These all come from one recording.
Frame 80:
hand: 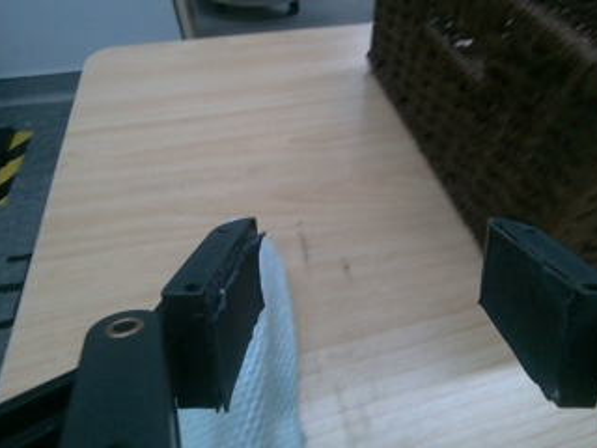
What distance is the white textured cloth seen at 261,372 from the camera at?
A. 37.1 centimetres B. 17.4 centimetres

B

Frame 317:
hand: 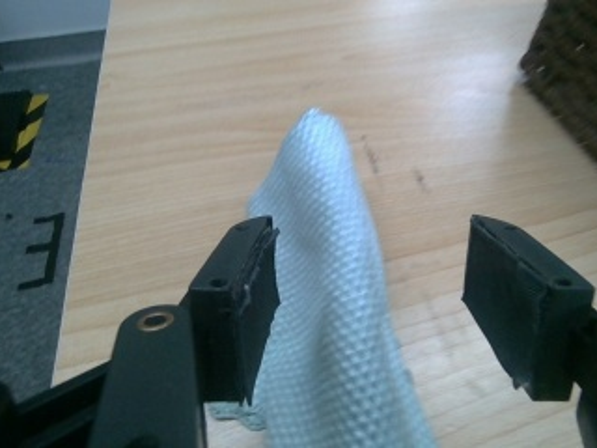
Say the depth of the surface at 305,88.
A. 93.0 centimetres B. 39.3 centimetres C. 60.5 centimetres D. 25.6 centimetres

D

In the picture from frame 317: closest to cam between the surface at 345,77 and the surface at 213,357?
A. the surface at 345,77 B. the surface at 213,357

B

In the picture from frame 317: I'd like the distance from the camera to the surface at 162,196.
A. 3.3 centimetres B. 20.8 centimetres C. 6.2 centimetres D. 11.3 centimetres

B

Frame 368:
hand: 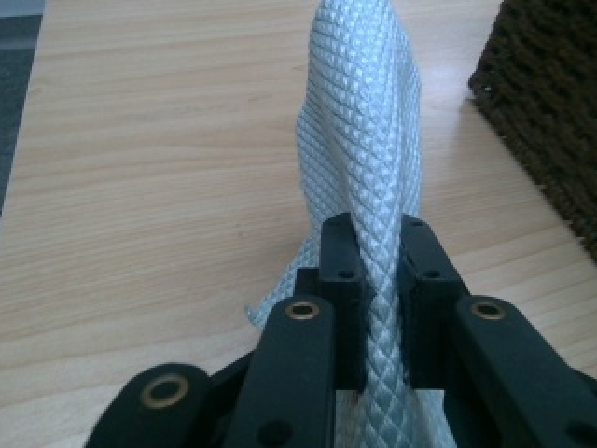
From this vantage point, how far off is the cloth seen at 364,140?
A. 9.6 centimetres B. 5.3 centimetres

A

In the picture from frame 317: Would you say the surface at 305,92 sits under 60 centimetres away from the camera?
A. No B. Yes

B

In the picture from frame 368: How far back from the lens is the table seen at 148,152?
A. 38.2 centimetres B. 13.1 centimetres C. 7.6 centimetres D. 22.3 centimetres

D

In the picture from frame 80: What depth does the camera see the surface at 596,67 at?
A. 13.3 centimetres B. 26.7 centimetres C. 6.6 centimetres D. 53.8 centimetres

A

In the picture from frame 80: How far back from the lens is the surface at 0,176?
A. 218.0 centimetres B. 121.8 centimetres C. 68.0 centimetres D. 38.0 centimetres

B

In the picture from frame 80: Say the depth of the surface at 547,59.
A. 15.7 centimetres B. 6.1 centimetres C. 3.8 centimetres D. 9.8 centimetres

A

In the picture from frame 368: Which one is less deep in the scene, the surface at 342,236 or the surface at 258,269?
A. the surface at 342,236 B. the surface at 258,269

A

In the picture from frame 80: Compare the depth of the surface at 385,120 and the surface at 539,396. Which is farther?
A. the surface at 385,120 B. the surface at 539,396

A

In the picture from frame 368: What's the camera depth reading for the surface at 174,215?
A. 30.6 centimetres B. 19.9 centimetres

B

